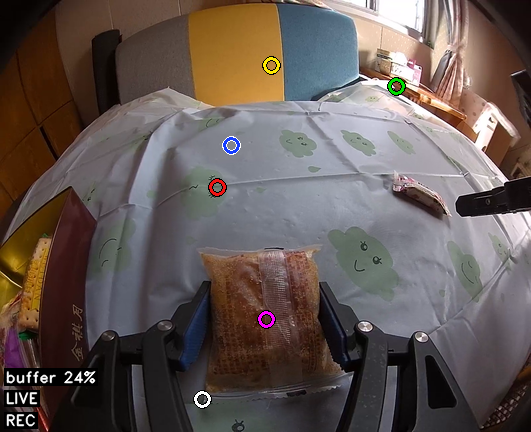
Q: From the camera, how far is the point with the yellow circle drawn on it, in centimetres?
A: 63.6
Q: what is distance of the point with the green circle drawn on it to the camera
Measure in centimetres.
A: 62.7
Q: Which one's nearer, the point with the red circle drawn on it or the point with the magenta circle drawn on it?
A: point with the magenta circle drawn on it
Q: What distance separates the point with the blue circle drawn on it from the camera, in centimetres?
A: 22.8
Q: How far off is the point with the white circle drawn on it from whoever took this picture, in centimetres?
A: 8.1
